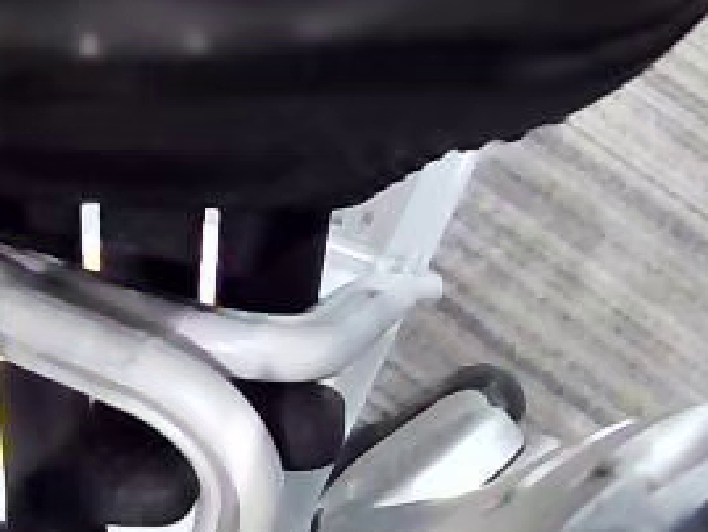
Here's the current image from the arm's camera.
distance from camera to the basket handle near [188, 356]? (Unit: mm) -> ~85 millimeters
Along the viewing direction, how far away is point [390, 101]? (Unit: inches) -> ~2.3 inches
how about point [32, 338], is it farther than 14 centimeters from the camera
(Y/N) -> N
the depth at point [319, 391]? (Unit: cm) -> ~10.4 centimeters
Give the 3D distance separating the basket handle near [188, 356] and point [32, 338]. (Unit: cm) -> ~1.7 centimeters
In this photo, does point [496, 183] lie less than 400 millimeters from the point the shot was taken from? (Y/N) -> N
